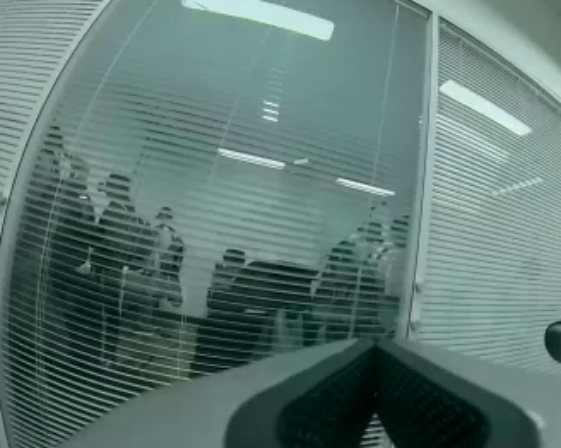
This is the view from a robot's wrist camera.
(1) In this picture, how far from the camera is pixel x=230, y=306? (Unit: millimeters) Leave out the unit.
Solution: 592
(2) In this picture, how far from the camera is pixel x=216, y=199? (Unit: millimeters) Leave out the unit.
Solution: 617
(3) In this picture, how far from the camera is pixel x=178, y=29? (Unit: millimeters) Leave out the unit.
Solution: 661
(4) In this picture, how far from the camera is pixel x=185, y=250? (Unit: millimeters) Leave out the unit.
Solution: 602
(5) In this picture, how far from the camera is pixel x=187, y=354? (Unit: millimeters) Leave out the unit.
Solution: 577
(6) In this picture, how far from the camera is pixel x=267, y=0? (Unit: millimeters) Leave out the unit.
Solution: 692
